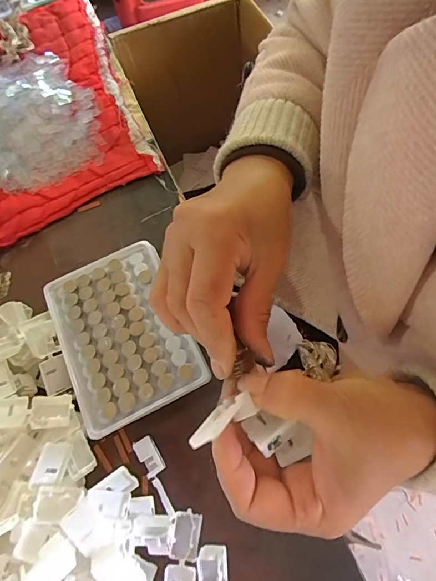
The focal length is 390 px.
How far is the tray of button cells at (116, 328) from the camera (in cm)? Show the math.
Opposite edges: (84, 266), (151, 413)
Actual span ≈ 13.1 cm
Span in pixels = √((151 - 84)² + (413 - 266)²) = 162 px
Depth = focal length × actual span / span in pixels = 390 × 13.1 / 162 = 31.5 cm
